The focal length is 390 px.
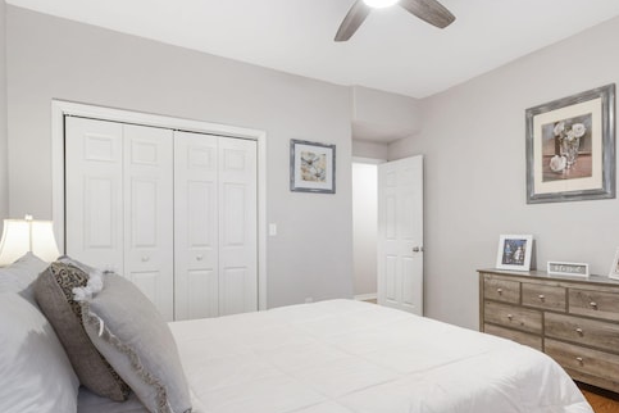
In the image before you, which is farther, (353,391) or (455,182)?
(455,182)

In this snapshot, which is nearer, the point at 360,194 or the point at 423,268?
the point at 423,268

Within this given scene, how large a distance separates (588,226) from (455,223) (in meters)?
1.35

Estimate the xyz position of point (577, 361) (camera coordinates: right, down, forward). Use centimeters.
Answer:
(186, 107, 246)

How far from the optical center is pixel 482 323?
3187mm

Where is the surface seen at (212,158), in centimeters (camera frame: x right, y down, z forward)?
(-86, -43, 363)

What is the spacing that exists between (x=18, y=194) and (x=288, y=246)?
211cm

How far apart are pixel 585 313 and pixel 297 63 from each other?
3.12 meters

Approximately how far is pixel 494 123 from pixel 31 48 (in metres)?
3.83

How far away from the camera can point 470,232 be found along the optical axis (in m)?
3.85

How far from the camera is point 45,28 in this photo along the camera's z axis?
3067 mm

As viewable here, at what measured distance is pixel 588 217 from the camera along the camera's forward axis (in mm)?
2829

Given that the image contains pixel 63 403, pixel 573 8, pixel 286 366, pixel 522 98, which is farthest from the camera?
pixel 522 98

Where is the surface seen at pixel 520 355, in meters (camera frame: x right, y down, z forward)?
(0.81, 0.57, 1.38)

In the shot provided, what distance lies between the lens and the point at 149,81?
338 cm

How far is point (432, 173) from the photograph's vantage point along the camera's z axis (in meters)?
4.38

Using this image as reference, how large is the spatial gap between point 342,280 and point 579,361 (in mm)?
2255

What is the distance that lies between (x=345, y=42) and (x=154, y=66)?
5.21ft

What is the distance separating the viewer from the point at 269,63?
3.74 meters

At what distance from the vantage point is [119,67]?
329cm

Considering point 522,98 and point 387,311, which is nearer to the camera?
point 387,311

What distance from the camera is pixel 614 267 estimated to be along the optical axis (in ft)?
8.21

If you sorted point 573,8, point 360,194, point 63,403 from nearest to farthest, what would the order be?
point 63,403
point 573,8
point 360,194
